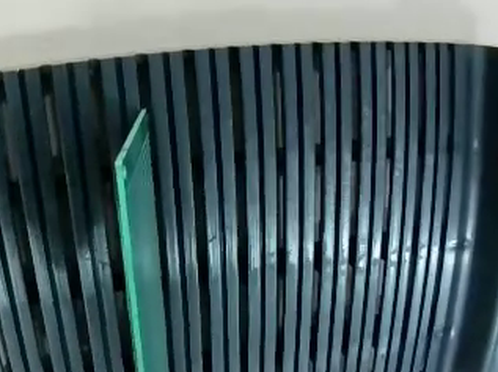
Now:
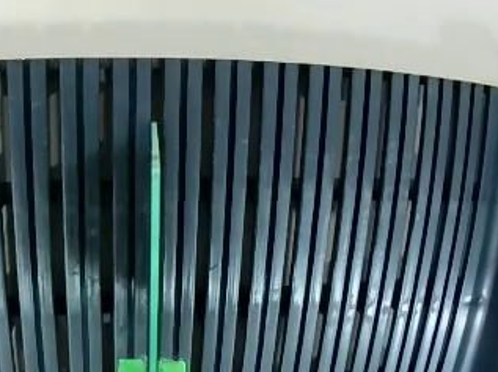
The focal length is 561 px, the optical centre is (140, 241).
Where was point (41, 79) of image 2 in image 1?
[36, 85]
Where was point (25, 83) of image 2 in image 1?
[22, 91]
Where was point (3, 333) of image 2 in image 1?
[26, 321]
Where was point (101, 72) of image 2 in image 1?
[90, 73]
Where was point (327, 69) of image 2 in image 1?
[298, 47]
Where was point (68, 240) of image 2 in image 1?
[76, 229]
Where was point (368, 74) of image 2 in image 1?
[337, 46]
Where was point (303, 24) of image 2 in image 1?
[272, 4]
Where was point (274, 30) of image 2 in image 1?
[245, 13]
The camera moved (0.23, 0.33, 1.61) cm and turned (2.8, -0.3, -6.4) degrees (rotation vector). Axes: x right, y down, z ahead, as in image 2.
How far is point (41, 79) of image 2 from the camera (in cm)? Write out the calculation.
In image 1: (36, 85)
Lens distortion: too large to triangulate
Depth ≈ 16.1 cm
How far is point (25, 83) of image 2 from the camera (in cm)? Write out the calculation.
In image 1: (22, 91)
Lens distortion: too large to triangulate
Depth ≈ 16.5 cm
